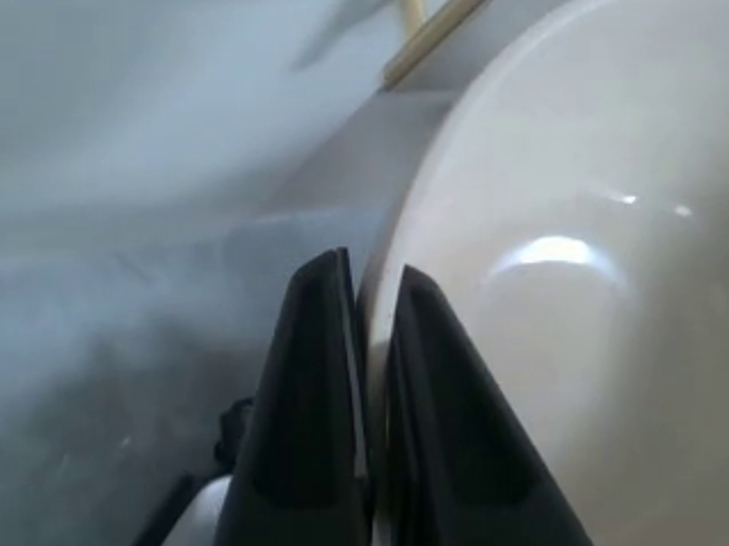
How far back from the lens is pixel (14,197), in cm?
44 cm
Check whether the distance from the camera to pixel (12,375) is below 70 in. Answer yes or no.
yes
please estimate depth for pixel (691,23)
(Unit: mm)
145 mm
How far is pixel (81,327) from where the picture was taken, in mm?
781 mm
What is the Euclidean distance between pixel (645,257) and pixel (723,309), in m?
0.02 m
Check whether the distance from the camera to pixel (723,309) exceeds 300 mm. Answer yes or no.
no
